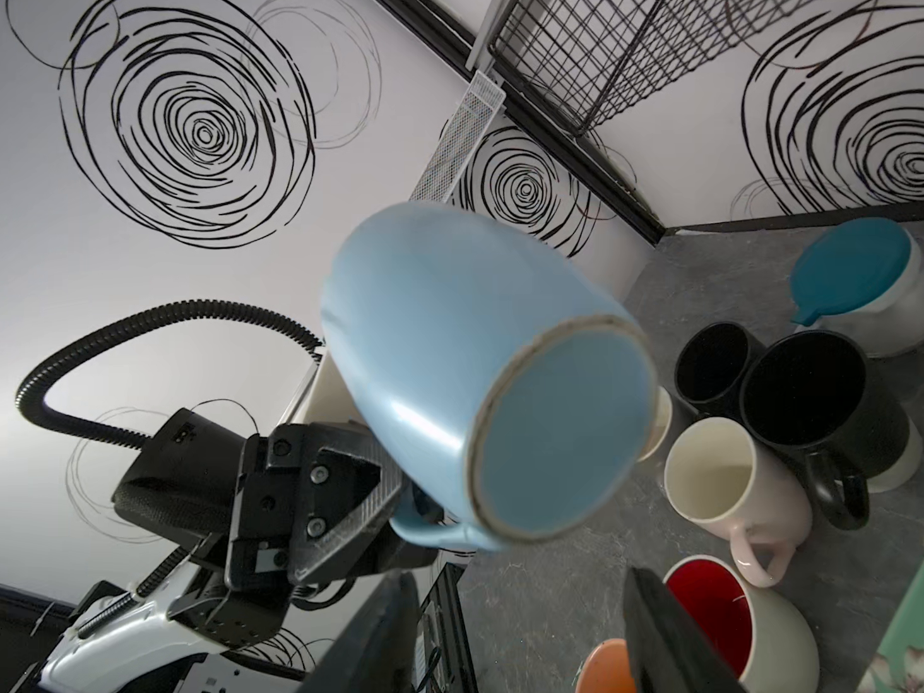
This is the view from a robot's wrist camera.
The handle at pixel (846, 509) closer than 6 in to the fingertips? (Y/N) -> N
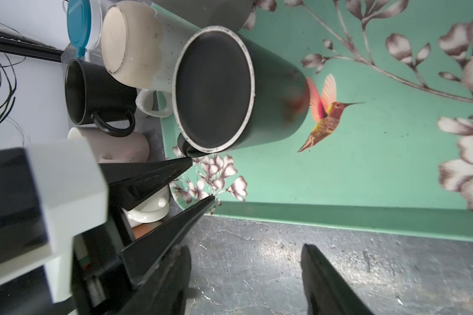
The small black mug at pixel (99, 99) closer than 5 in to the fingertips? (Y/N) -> N
